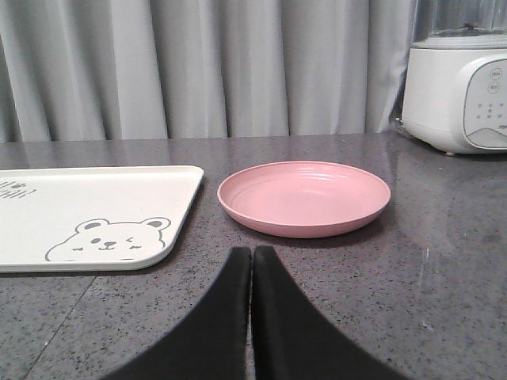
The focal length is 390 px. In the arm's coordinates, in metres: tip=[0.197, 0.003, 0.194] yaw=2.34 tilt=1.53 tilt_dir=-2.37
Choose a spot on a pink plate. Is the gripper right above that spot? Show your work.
Pink plate: at (305, 197)
Spot straight below the gripper: below the picture
Gap right in the picture ~ 0.064 m
Gap up in the picture ~ 0.342 m
Picture right, in the arm's axes = (cos(yaw), sin(yaw)) = (cos(2.34), sin(2.34)) = (-0.696, 0.718)
Picture up, in the arm's axes = (-sin(yaw), cos(yaw)) = (-0.718, -0.696)
Move = gap right * picture right + gap up * picture up = 0.064 * (-0.696, 0.718) + 0.342 * (-0.718, -0.696) = (-0.290, -0.192) m
Target = tip + move = (0.197, 0.003) + (-0.290, -0.192) = (-0.093, -0.189) m
Length of the move = sqrt((-0.290)**2 + (-0.192)**2) = 0.348 m
Lined up (within 0.02 m)? 0.348 >= 0.02, so no
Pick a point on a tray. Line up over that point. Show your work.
Tray: at (80, 206)
Spot straight below the gripper: below the picture
Gap right in the picture ~ -0.221 m
Gap up in the picture ~ 0.344 m
Picture right, in the arm's axes = (cos(yaw), sin(yaw)) = (cos(2.34), sin(2.34)) = (-0.696, 0.718)
Picture up, in the arm's axes = (-sin(yaw), cos(yaw)) = (-0.718, -0.696)
Move = gap right * picture right + gap up * picture up = -0.221 * (-0.696, 0.718) + 0.344 * (-0.718, -0.696) = (-0.093, -0.398) m
Target = tip + move = (0.197, 0.003) + (-0.093, -0.398) = (0.104, -0.395) m
Length of the move = sqrt((-0.093)**2 + (-0.398)**2) = 0.409 m
Already lined up (within 0.02 m)? 0.409 >= 0.02, so no
